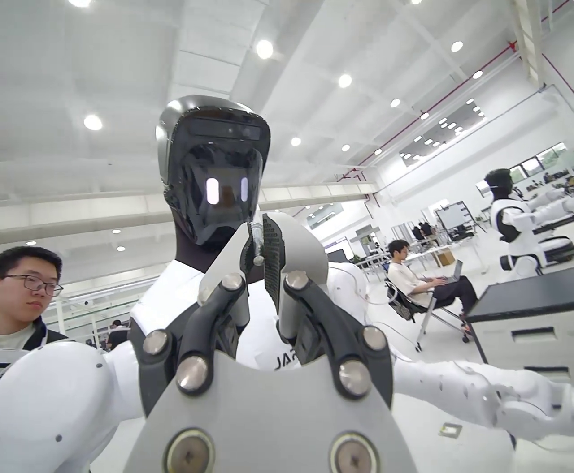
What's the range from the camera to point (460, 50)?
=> Around 4.340 m.
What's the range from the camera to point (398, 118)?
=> Around 5.865 m.
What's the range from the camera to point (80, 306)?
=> Around 5.349 m.
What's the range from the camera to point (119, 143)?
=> Around 3.766 m.
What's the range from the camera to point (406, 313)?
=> Around 2.581 m.
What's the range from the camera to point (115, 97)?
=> Around 3.120 m.
